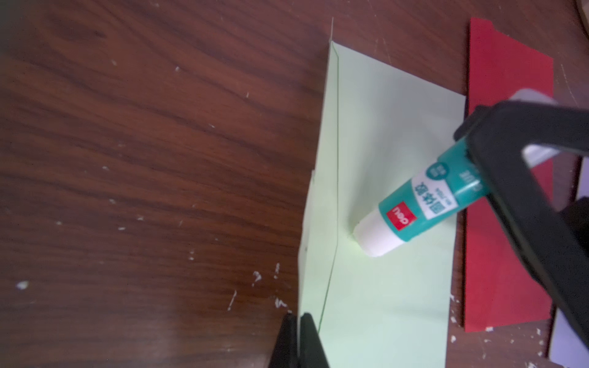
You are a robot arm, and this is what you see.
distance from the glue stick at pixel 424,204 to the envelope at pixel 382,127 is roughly two inches
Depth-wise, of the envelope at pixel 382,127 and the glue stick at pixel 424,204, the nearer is the glue stick.
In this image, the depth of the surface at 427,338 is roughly six inches.
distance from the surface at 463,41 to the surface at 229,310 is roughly nine inches
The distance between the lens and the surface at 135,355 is three inches.
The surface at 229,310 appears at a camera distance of four inches.
